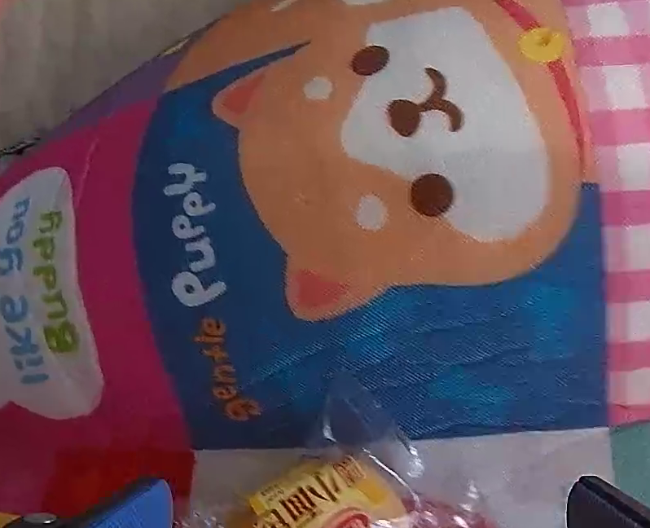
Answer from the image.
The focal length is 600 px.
How far from the camera would you say the spot at <128, 340> is? Reply in plain English. Its depth is about 28.0 cm.
camera to the spot at <152, 196> distance pls
Reply in plain English. It's about 27.2 cm away.
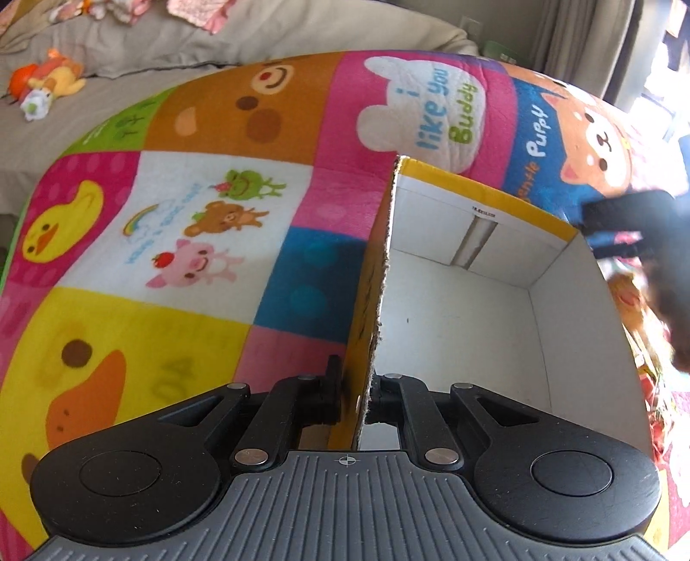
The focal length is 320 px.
How far from the camera would you say the spot at <416, 305> is? Reply in plain English. Its depth is about 21.4 cm.
camera to the spot at <243, 182> distance pls
Reply in plain English. It's about 29.5 cm away.
